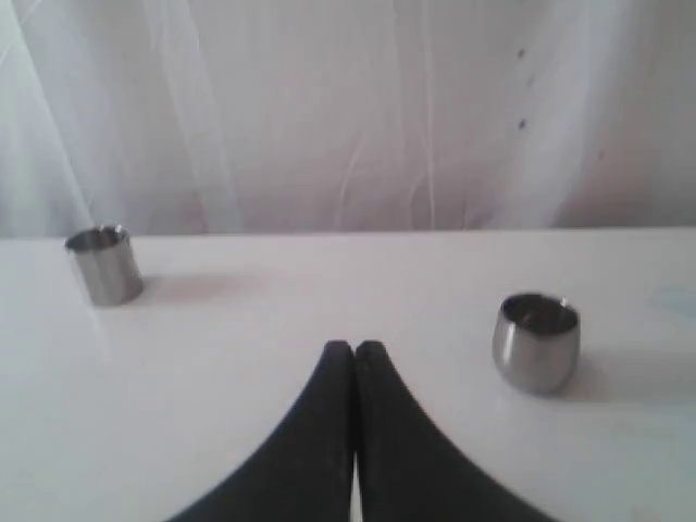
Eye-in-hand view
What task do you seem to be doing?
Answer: I may be about to pick up or move one of the metal cups, but the picture alone doesn't make the task certain.
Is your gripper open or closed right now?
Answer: It is closed or very nearly closed, with the two dark fingers almost touching.
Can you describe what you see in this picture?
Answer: Two shiny metal cups stand apart on a white table in front of a pale, translucent curtain, with my dark gripper fingers at the bottom of the view.
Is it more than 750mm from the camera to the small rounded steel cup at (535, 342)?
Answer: No
